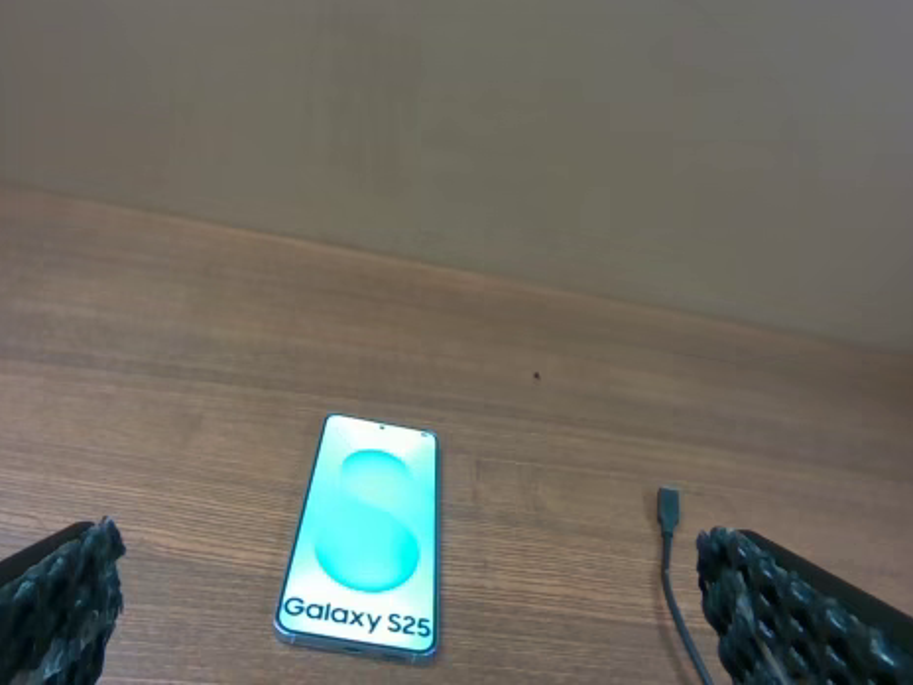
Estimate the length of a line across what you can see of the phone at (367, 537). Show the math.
True span ≈ 6.9 cm
Opposite edges: (297, 526), (436, 549)
Span in pixels = √((436 − 297)² + (549 − 526)²) = 141 px
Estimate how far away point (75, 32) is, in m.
0.52
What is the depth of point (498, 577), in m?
0.31
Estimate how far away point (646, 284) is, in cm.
64.8
